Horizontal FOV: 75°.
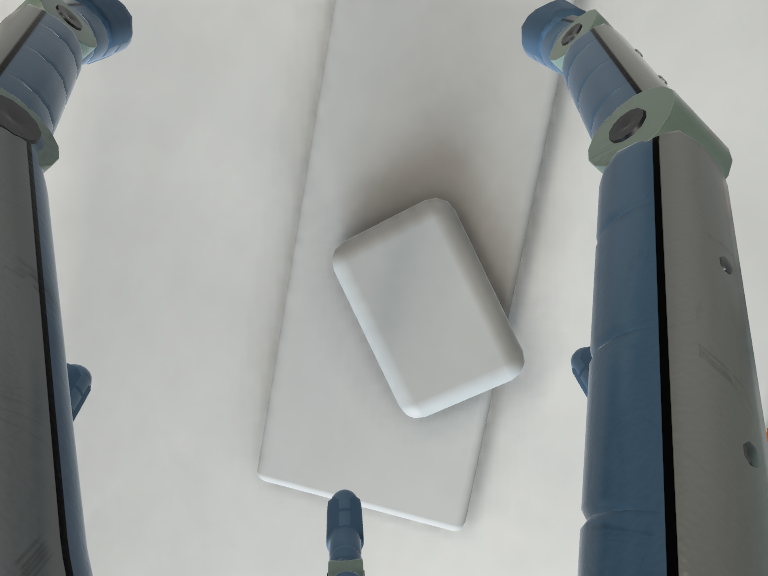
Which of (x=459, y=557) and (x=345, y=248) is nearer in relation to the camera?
(x=345, y=248)

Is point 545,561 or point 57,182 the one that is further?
point 57,182

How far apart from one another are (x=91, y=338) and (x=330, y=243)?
0.740 ft

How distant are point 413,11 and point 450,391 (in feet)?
0.825

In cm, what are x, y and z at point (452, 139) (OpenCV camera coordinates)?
(4.6, -9.9, 33.4)

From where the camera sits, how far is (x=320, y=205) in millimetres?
351

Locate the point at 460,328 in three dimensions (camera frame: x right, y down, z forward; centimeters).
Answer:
(4.8, 2.5, 31.2)

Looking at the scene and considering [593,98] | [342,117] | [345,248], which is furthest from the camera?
[342,117]

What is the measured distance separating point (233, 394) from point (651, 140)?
0.380m

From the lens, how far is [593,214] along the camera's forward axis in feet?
1.129

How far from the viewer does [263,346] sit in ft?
1.278

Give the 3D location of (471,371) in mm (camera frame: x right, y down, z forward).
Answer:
(55, 52, 313)

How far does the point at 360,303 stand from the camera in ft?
1.059

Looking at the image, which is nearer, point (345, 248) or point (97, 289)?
point (345, 248)

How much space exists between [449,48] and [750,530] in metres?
0.341

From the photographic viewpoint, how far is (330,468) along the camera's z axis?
0.365 metres

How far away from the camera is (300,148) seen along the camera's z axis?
373 mm

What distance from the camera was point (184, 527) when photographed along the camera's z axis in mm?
412

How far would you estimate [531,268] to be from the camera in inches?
13.91

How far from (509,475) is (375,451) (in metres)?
0.101

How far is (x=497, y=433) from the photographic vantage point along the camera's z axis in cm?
36.6

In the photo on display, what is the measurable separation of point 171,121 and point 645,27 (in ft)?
1.136

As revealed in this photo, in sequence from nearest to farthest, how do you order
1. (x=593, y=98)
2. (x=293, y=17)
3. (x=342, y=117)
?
(x=593, y=98) → (x=342, y=117) → (x=293, y=17)
